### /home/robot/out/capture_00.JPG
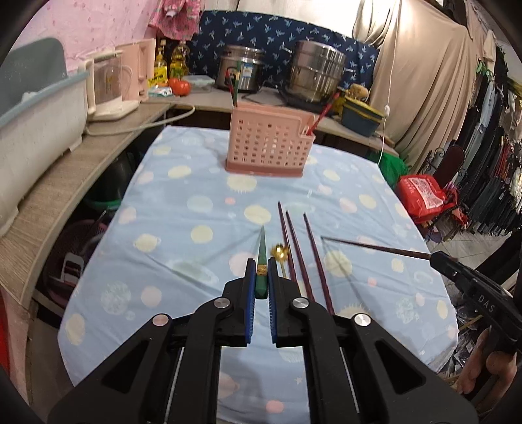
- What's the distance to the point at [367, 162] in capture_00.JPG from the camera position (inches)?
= 26.2
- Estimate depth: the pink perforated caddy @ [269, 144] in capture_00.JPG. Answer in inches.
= 15.7
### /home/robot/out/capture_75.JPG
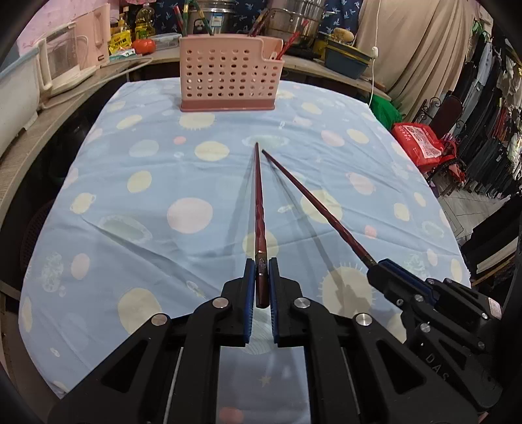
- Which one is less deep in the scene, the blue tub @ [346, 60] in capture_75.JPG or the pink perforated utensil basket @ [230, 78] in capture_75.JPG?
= pink perforated utensil basket
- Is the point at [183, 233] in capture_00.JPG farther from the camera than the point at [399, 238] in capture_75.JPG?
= Yes.
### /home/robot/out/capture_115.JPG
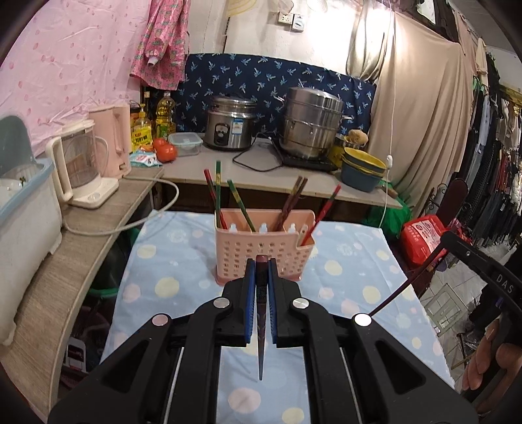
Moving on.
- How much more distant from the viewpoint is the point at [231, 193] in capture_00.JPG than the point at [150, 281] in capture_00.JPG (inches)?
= 6.2
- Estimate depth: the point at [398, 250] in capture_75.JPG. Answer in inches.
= 8.5
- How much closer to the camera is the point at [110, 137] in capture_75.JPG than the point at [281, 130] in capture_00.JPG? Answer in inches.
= 4.9
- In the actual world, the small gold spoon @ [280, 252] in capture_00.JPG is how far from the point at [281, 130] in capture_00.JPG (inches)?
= 9.4
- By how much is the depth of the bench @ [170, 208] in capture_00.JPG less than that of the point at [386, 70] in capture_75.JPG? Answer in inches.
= 21.0
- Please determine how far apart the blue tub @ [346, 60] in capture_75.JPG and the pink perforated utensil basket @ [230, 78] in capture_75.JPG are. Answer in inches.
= 25.8
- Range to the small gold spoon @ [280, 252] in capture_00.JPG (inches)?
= 11.7
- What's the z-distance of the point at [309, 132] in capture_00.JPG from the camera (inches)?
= 16.9
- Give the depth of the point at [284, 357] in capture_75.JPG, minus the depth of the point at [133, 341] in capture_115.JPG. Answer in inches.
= 3.3
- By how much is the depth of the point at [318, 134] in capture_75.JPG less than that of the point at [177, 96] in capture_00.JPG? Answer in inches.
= 12.0
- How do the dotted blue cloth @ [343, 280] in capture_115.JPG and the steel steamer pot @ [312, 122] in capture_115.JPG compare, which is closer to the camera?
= dotted blue cloth
